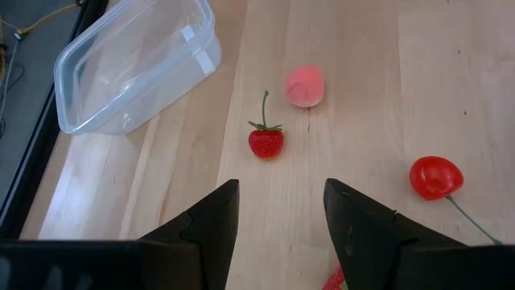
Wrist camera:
[request] How far apart are the jaw tips and the red cherry at 434,177? Answer in inches.
[reply] roughly 3.7 inches
[request] How far does the TCP still need to travel forward to reach the level of the strawberry at 265,142? Answer in inches.
[reply] roughly 3.5 inches
